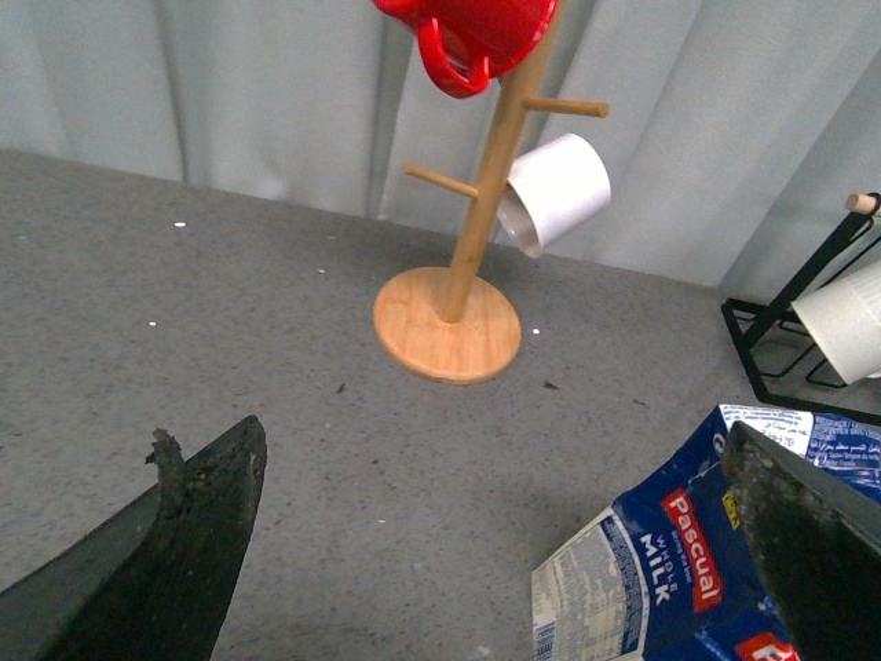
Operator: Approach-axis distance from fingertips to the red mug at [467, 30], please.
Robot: approx. 215 millimeters
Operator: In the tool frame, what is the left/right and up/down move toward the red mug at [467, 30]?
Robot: 3 millimeters to the right, 64 millimeters up
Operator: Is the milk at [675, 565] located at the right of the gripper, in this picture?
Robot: yes
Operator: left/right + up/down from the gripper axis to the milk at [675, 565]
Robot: 87 millimeters to the right, 127 millimeters down
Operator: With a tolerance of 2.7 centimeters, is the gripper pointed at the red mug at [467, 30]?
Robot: no
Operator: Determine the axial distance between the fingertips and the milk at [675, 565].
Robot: approx. 70 millimeters
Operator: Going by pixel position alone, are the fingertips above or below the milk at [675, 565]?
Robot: above
